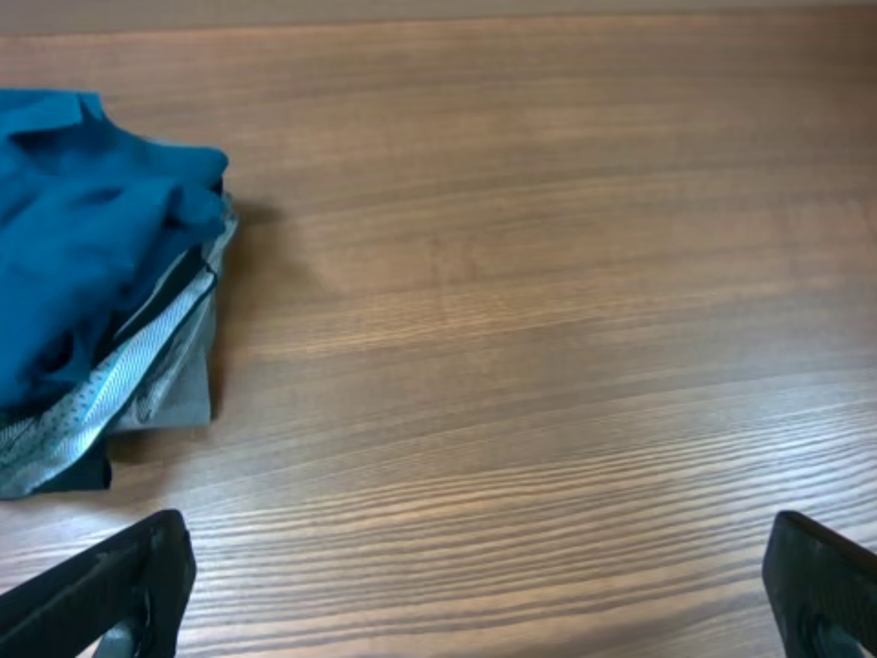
i need the depth for the blue shirt near x=33, y=218
(in cm) Just the number.
=> 37.1
left or right to line up w/ the blue shirt near x=33, y=218?
=> left
